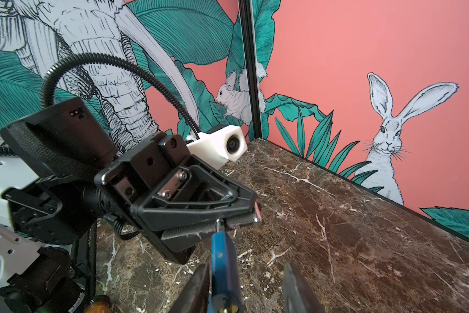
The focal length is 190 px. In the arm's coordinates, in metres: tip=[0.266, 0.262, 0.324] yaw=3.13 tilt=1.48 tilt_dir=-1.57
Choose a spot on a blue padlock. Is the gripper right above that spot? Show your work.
Blue padlock: pixel (222, 259)
Where the gripper would land: (242, 274)
Gap right in the image ≈ -0.011 m
Gap up in the image ≈ 0.007 m
Image right, in the arm's axes = (cos(yaw), sin(yaw)) = (cos(3.13), sin(3.13)) = (-1.000, 0.012)
Image up, in the arm's axes = (-sin(yaw), cos(yaw)) = (-0.012, -1.000)
Move = gap right × image right + gap up × image up = -0.011 × (-1.000, 0.012) + 0.007 × (-0.012, -1.000) = (0.011, -0.007) m
Target = tip + move = (0.266, 0.262) + (0.011, -0.007) = (0.277, 0.255) m
Distance to move = √(0.011² + (-0.007)²) = 0.013 m
Lined up (within 0.02 m)? 0.013 < 0.02, so yes
